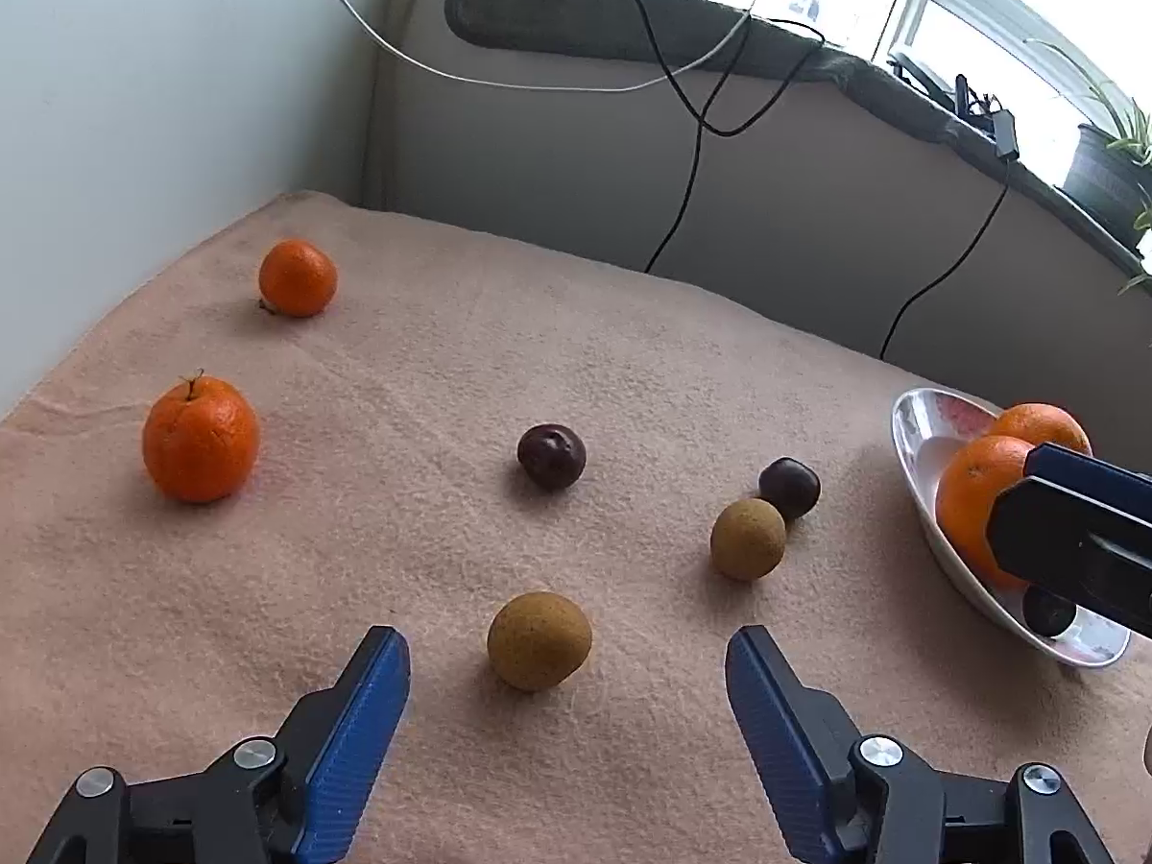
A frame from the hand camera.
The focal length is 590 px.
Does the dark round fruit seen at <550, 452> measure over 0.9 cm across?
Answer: Yes
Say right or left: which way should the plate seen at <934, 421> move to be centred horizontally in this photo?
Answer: Left
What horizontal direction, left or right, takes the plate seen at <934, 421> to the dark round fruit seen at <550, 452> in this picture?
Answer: Left
